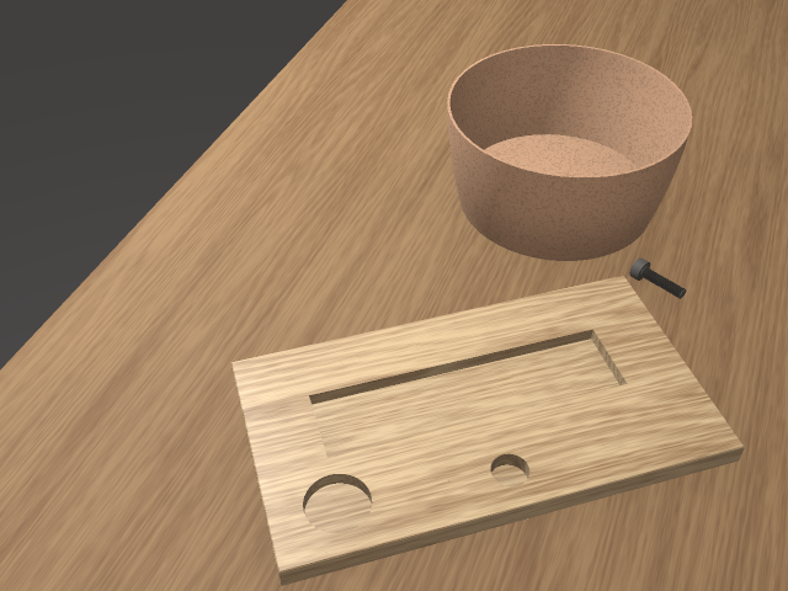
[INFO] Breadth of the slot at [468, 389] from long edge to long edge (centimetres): 3.6
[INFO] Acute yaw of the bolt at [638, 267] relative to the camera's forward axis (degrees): 43
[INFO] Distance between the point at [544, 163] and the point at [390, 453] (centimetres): 23.6
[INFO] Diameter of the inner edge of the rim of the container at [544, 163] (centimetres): 12.8
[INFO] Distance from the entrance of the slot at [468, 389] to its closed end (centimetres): 0.7
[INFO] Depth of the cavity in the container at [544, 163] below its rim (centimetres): 5.7
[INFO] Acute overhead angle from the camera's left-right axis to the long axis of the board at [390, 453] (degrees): 17
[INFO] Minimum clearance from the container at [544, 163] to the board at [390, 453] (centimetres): 2.4
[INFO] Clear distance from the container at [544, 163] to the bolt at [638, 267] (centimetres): 1.6
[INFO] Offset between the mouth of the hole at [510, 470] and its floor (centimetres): 0.8
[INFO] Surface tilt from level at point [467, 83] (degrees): 86
